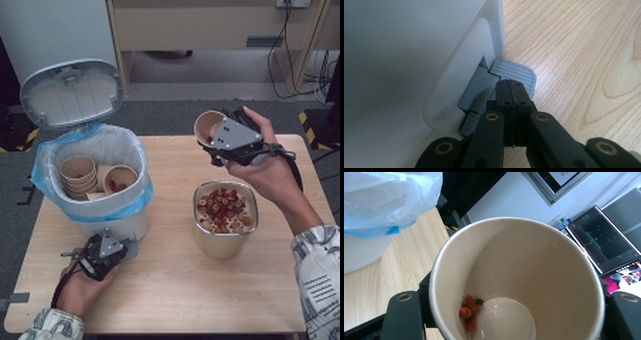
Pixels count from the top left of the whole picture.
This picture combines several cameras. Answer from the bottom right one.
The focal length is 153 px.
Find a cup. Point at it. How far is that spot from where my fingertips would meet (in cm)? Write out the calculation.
Where the fingertips would meet: pixel (504, 264), depth ≈ 11.2 cm
Cup: pixel (525, 269), depth ≈ 11.7 cm
Ahead = object depth − fingertip depth = 11.7 − 11.2 = 0.5 cm
Right of the fingertips ≈ 1.7 cm
Down from the fingertips ≈ 0.4 cm
Straight-line distance = √(ahead² + right² + down²) = √(0.5² + 1.7² + 0.4²) = 1.8 cm
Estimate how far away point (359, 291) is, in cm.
27.9
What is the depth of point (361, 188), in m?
0.140
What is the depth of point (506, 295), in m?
0.146
